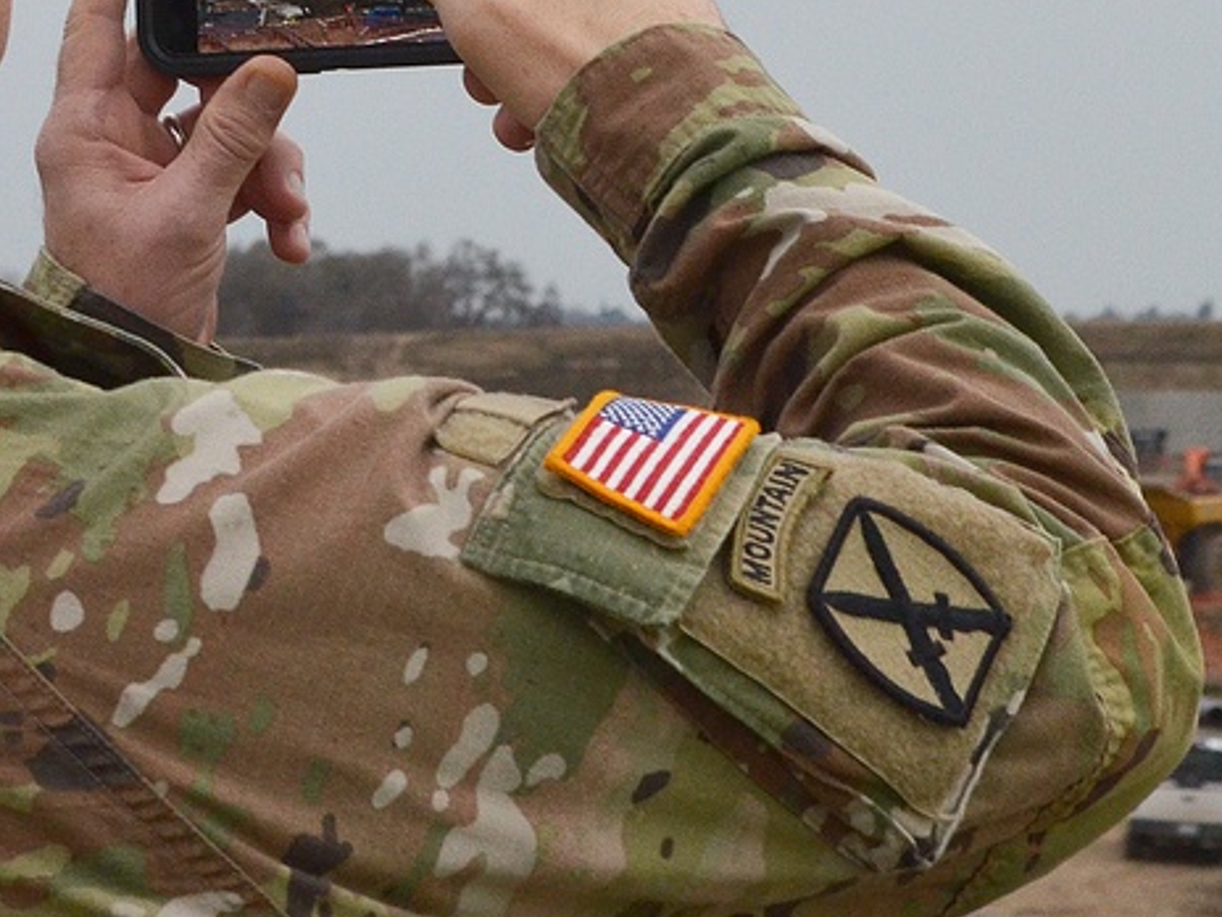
The shoulder pocket at 812,617 is at a depth of 4.1 feet.
Point 135,675 is at a depth of 4.1 feet.
The uniform sleeve at 609,641 is at a depth of 4.1 feet.
Point 1020,578 is at a depth of 4.1 feet.
Point 506,783 is at a depth of 4.1 feet.
